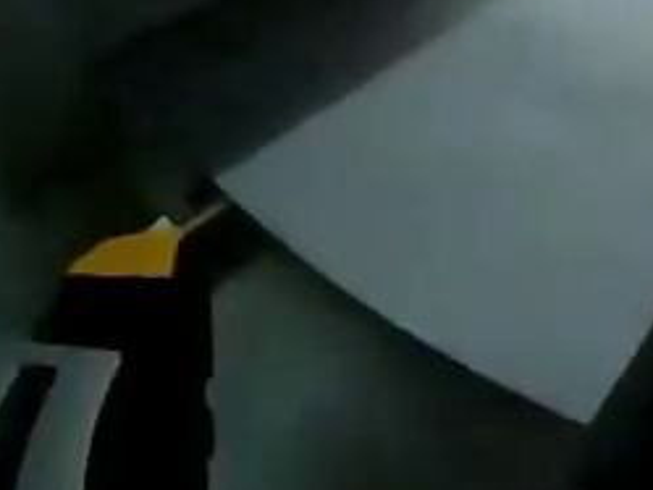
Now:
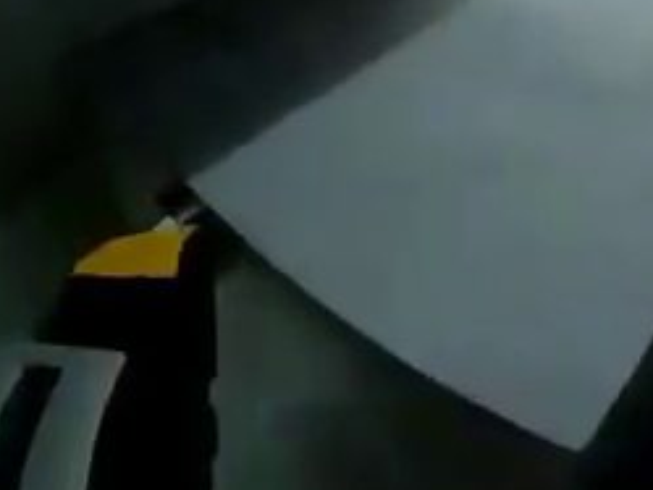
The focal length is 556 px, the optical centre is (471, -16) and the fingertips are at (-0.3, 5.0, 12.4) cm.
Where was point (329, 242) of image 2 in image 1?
[352, 238]
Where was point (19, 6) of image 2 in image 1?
[44, 14]
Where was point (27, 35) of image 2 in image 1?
[55, 38]
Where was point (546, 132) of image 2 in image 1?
[555, 136]
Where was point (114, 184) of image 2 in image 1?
[140, 184]
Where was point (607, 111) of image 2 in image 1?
[612, 117]
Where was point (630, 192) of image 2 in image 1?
[632, 194]
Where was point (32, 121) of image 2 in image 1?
[58, 122]
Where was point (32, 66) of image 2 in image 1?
[60, 69]
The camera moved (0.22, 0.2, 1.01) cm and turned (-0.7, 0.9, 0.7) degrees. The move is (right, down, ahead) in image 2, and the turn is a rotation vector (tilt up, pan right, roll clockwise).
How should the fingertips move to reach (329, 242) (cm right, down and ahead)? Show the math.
Same point in image 1: (352, 238)
Lens distortion: too large to triangulate
Depth by eye ≈ 13.1 cm
Right of the camera ≈ -3.7 cm
Down from the camera ≈ 6.8 cm
Offset = (right, down, depth) - fingertips = (-3.7, 6.8, 13.1) - (-0.3, 5.0, 12.4) = (-3.4, 1.8, 0.7) cm
Between the fingers? maybe
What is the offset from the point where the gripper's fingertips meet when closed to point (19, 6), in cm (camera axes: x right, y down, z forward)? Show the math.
Same point in image 1: (44, 14)
Lens distortion: too large to triangulate
Depth by eye ≈ 15.3 cm
Right of the camera ≈ -16.5 cm
Down from the camera ≈ 0.8 cm
Offset = (right, down, depth) - fingertips = (-16.5, 0.8, 15.3) - (-0.3, 5.0, 12.4) = (-16.2, -4.2, 2.9) cm
Between the fingers? no
